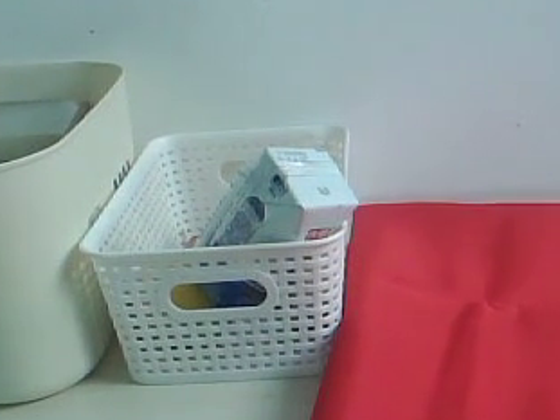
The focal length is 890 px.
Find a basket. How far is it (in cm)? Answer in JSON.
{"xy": [162, 206], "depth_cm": 63.6}
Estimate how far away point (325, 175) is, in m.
0.486
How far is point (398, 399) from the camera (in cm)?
47.0
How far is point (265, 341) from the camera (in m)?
0.508
